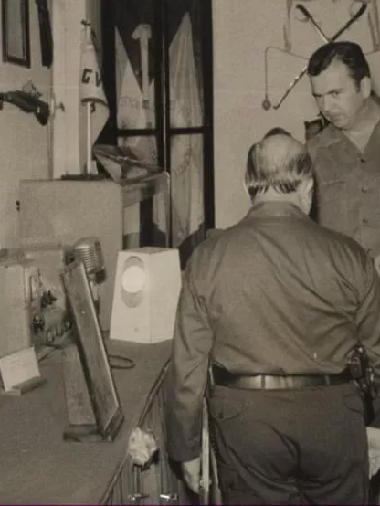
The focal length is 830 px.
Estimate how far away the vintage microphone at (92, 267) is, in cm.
286.7
